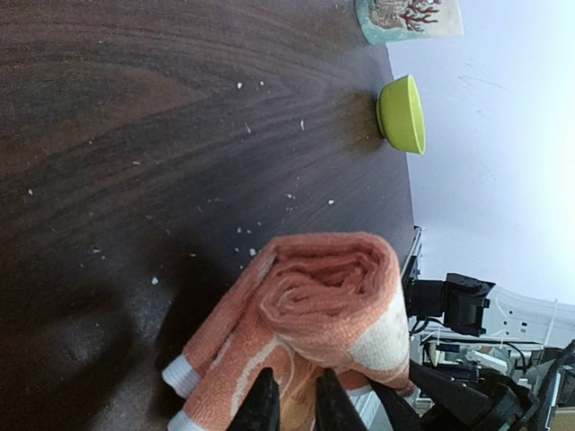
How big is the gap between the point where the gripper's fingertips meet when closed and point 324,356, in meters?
0.018

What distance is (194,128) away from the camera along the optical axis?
4.95 inches

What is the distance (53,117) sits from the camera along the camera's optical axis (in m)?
0.072

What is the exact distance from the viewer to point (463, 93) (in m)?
0.499

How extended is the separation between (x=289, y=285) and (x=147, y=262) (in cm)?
5.7

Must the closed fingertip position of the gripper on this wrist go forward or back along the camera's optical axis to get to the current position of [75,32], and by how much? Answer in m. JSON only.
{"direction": "back", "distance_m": 0.020}

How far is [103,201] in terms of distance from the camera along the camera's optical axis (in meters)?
0.090

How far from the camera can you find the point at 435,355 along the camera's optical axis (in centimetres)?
79.2

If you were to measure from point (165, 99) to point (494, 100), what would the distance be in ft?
1.991

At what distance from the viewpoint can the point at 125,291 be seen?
97 millimetres

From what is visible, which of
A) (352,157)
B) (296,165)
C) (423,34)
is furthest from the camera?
(423,34)

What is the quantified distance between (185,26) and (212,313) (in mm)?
132

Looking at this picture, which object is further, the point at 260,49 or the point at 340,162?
the point at 340,162

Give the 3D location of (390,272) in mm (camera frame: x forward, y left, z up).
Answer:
(106, -35, -18)

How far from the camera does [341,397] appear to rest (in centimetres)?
7.2

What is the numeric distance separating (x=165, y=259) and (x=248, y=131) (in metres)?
0.083

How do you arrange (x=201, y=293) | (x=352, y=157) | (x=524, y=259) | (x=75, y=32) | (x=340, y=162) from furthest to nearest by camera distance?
(x=524, y=259) > (x=352, y=157) > (x=340, y=162) > (x=201, y=293) > (x=75, y=32)

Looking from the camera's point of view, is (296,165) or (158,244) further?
(296,165)

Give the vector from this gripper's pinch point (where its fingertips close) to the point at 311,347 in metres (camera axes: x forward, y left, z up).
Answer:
(0.009, -0.005, 0.009)

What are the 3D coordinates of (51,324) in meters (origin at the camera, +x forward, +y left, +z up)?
(0.071, 0.078, -0.032)

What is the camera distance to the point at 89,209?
0.086 m

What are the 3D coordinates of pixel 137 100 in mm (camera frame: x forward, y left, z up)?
(100, 61, 48)

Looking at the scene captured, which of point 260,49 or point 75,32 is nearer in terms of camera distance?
point 75,32

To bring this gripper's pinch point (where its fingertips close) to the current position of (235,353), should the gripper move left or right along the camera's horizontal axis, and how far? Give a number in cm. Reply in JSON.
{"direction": "left", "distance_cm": 2.4}

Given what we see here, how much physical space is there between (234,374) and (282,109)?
6.13 inches

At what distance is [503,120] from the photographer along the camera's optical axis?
47.8cm

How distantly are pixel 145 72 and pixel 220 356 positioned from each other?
0.117 metres
